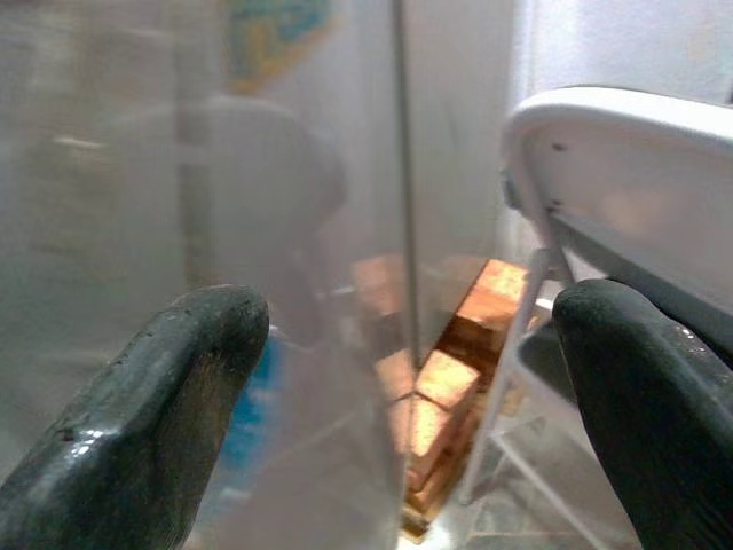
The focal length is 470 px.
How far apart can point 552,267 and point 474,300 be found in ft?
1.219

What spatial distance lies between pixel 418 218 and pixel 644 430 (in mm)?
550

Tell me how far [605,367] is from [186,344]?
0.070 m

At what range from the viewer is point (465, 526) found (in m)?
0.800

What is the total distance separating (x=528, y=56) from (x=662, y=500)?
85.0cm

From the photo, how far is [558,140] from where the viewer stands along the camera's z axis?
1.124 feet

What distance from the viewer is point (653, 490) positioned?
7.0cm

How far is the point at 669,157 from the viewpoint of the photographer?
10.36 inches

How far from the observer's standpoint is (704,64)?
24.93 inches

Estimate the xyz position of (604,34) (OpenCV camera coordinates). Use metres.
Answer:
(0.363, -0.356, 0.693)

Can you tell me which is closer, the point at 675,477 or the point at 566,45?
the point at 675,477

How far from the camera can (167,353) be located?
0.218ft

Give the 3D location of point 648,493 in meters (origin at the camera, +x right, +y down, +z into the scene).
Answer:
(0.044, 0.034, 0.070)

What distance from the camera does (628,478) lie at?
76 millimetres

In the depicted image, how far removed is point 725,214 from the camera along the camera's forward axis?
0.863ft

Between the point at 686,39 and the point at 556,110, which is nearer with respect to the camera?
the point at 556,110

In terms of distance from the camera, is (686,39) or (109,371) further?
(686,39)

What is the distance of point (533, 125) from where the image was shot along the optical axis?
351 mm

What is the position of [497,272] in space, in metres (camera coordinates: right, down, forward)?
(0.281, 0.002, 0.972)

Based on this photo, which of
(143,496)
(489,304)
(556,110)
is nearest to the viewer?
(143,496)

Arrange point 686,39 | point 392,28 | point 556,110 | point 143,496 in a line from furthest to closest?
point 686,39
point 392,28
point 556,110
point 143,496

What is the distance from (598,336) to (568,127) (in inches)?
11.05
